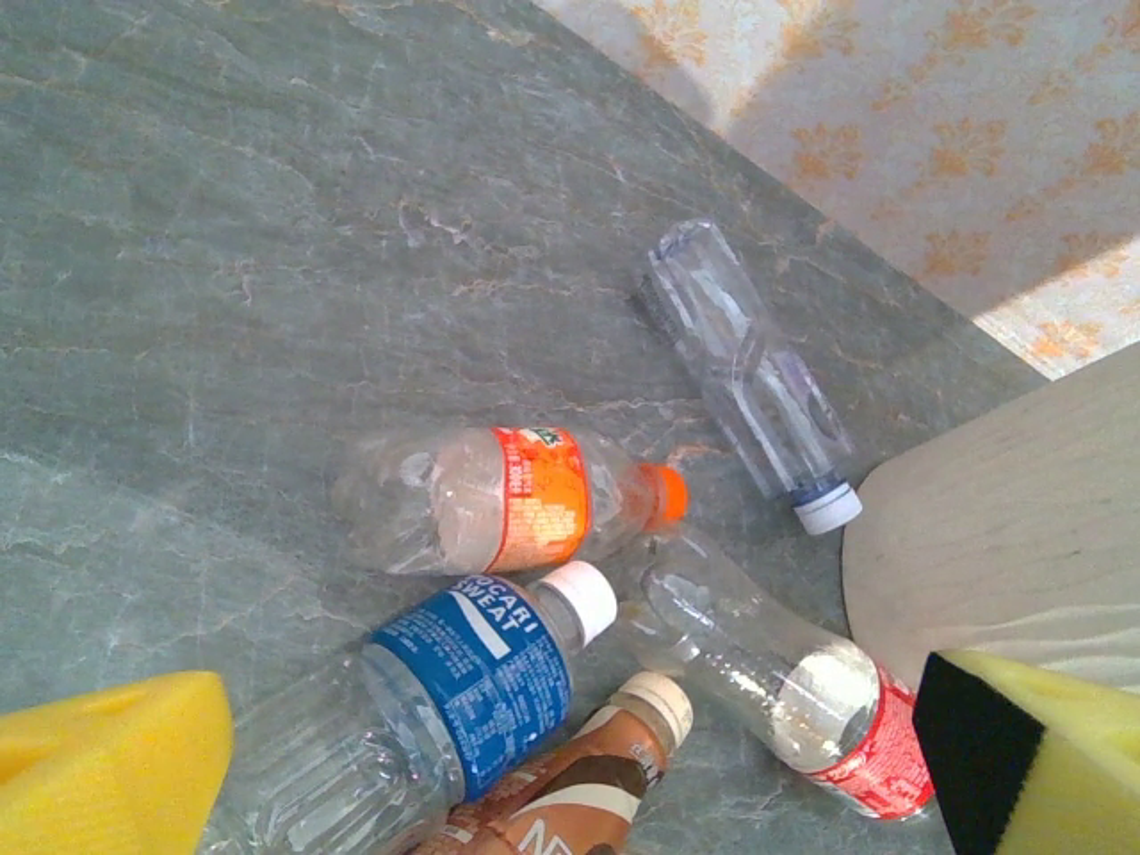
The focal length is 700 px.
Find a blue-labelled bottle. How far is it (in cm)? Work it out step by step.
Location: (353, 761)
Opposite edges: (363, 651), (459, 802)
Apparent size = sqrt((459 - 363)**2 + (802 - 651)**2) = 179 px
True size ~ 5.5 cm
Depth = focal length * true size / apparent size = 700 * 5.5 / 179 = 21.5 cm
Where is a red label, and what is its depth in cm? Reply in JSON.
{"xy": [884, 782], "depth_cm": 29.2}
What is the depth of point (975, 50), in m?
0.432
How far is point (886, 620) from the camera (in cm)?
37.2
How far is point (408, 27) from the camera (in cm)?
40.1
